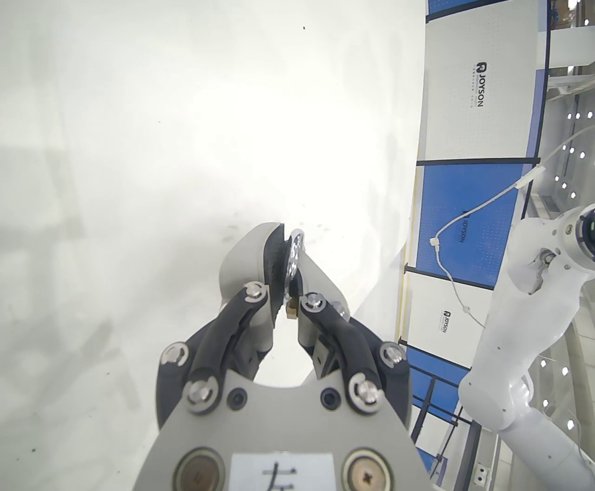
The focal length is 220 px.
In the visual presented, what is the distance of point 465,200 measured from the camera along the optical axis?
2245 mm

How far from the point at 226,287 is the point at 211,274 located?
0.051 meters

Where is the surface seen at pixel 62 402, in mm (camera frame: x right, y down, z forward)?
(-115, 80, 101)

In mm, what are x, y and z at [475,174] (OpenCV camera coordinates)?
(1839, -704, 2101)

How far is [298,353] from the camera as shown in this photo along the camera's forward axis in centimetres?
27.1

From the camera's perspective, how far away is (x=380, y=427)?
54mm

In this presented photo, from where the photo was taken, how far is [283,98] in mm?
166

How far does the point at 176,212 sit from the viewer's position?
0.410 ft

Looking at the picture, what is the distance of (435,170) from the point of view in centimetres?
232.3

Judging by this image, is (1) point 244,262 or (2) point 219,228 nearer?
(1) point 244,262

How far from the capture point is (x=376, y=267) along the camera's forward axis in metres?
0.428

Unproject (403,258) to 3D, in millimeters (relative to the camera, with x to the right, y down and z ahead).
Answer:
(1567, 182, 3032)

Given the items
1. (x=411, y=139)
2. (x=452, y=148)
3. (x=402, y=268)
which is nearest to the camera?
(x=411, y=139)

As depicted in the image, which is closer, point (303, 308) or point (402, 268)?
point (303, 308)

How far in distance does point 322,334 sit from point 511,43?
2.830 metres

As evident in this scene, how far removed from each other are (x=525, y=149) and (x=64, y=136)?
284.1 centimetres

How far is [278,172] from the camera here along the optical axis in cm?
17.7

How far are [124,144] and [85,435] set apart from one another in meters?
0.159

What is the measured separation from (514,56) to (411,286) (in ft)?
8.485

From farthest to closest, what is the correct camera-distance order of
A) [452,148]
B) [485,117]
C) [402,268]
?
[402,268]
[452,148]
[485,117]

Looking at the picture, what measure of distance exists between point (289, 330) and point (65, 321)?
0.190 meters

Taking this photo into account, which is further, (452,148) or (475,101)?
(452,148)

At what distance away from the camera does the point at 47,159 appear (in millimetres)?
82
